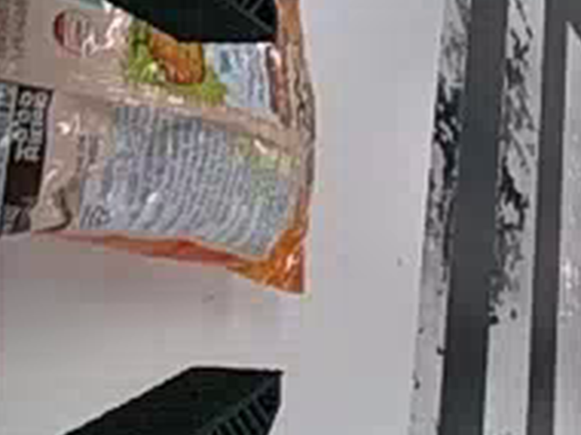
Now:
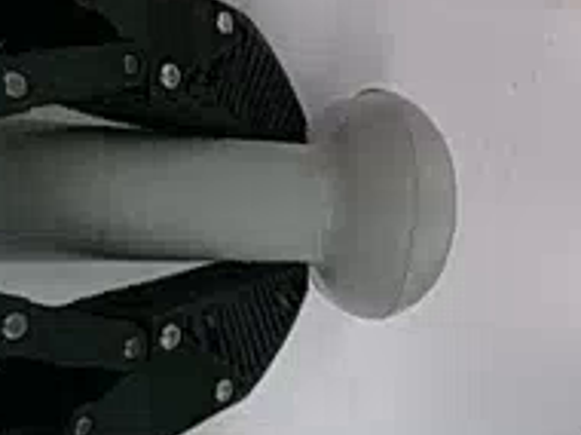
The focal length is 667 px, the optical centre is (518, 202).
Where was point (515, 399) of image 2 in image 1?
out of view
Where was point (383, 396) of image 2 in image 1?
out of view
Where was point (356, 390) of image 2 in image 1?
out of view
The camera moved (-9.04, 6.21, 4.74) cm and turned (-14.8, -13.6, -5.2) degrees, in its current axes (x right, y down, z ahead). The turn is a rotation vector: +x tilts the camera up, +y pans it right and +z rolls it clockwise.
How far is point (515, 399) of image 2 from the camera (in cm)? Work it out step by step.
Same point in image 1: out of view, so can't triangulate
Depth by eye ≈ 38.5 cm
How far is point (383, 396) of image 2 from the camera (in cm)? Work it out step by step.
Same point in image 1: out of view, so can't triangulate
Depth by eye ≈ 30.2 cm
